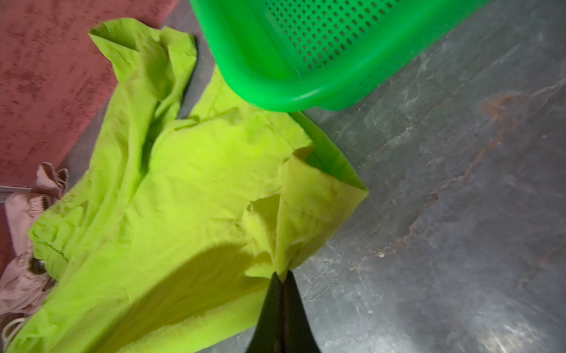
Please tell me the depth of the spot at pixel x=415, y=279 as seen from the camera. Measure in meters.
0.142
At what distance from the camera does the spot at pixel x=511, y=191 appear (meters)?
0.126
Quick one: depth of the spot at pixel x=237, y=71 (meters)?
0.125
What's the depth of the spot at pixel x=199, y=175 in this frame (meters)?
0.247
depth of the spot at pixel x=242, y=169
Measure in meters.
0.221
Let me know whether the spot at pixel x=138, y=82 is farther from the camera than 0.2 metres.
yep
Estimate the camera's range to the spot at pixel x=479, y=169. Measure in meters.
0.135
